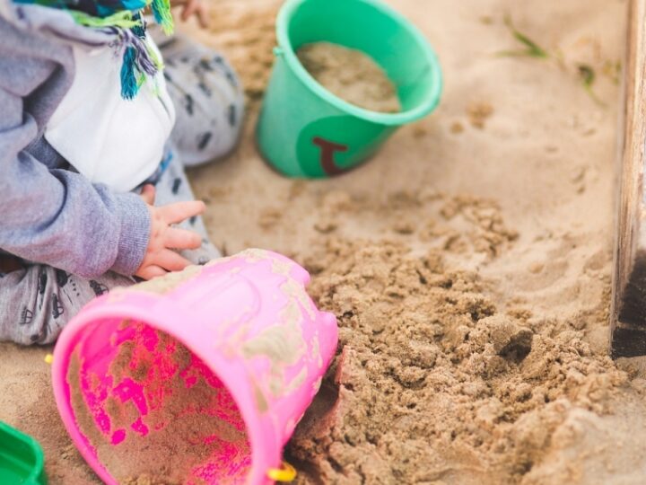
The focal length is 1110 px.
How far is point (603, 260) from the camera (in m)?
1.103
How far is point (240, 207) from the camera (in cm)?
124.5
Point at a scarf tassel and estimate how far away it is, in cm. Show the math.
Pixel: (135, 64)
Edge pixels: (133, 98), (136, 30)
Apparent size = √((136 − 133)² + (98 − 30)²) = 68 px
True size ≈ 6.2 cm
Distance = focal length × true size / apparent size = 1110 × 6.2 / 68 = 101.2 cm
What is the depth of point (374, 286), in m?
1.093
